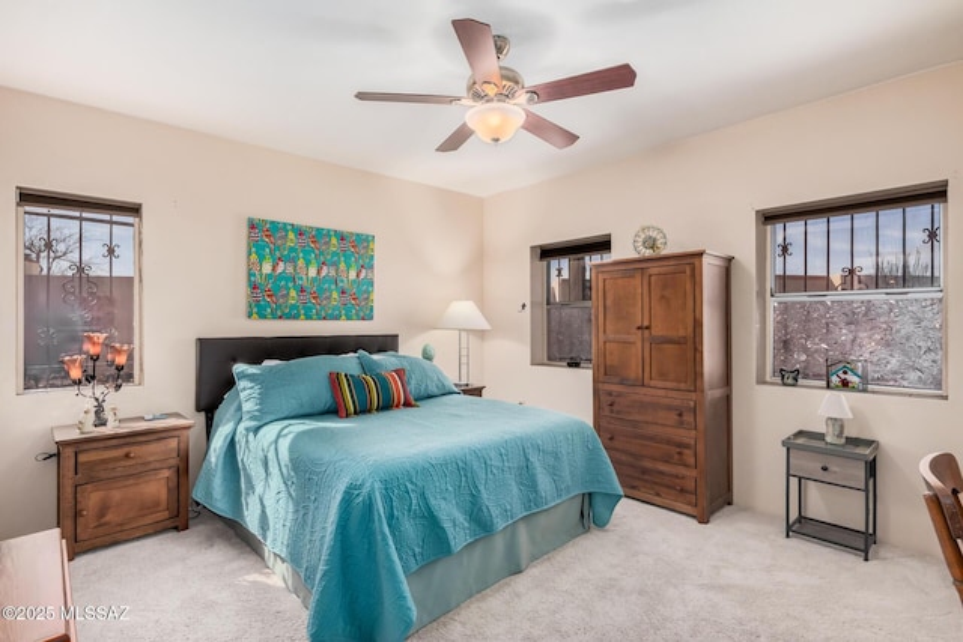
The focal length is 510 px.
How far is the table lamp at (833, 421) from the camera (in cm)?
294.9
